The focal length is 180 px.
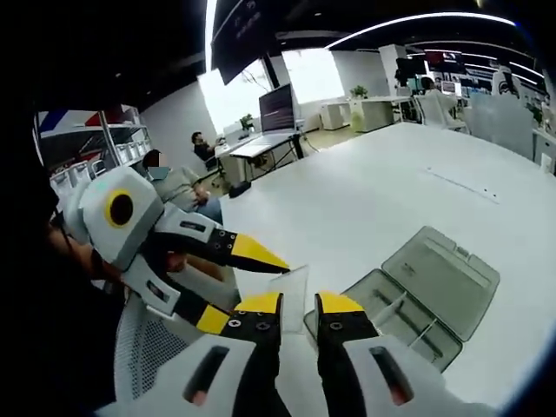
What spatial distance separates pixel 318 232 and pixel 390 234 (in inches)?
5.88

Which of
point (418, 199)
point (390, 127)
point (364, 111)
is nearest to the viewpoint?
point (418, 199)

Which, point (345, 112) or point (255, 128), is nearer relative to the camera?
point (255, 128)

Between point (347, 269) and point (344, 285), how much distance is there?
3.1 centimetres

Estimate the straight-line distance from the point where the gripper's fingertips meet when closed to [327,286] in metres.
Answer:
0.164

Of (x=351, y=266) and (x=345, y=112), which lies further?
(x=345, y=112)

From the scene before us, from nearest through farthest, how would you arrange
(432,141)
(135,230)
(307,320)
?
(135,230) < (307,320) < (432,141)

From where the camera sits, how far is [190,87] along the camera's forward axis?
3.220m

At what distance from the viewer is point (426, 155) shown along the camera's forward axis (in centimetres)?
52.0

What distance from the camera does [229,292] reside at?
30.5cm

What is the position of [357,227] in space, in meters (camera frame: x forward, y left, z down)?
(0.359, -0.134, 0.031)

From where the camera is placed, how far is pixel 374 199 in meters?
0.416

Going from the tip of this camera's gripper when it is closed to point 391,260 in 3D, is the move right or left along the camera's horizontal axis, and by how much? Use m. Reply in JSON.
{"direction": "right", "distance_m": 0.129}

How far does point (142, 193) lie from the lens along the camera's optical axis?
0.364 ft

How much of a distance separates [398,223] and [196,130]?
4688 mm

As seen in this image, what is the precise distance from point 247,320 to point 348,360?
5.1 cm

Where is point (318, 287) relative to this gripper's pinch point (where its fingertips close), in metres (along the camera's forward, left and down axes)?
(0.147, -0.031, 0.066)

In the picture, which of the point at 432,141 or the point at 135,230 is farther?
the point at 432,141

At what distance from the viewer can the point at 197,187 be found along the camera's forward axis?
144.6cm

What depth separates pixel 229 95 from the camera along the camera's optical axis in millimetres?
3651

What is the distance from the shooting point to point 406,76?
8.714ft

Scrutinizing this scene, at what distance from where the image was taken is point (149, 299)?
9.6 cm

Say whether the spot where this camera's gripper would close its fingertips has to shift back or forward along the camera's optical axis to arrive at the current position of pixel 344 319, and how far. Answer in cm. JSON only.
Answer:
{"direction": "back", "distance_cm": 5.1}

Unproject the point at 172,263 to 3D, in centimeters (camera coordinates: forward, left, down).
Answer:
(15.5, 12.2, 5.3)

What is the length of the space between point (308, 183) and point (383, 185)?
23.8 cm

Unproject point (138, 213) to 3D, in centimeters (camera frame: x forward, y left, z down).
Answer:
(10.8, 12.0, 0.1)

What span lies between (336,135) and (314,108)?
4.375ft
